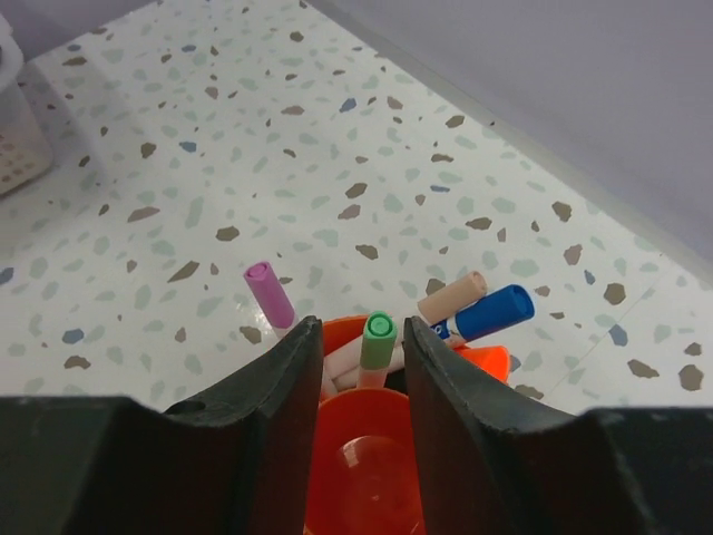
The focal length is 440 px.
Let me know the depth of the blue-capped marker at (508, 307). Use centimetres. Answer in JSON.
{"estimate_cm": 17.9}
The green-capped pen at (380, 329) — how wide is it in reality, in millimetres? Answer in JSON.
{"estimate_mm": 11}
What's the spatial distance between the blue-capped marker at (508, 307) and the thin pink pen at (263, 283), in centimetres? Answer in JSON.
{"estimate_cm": 10.1}
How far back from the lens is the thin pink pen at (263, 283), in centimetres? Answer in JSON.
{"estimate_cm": 18.2}
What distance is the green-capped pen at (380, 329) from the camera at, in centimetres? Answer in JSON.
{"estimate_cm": 15.7}
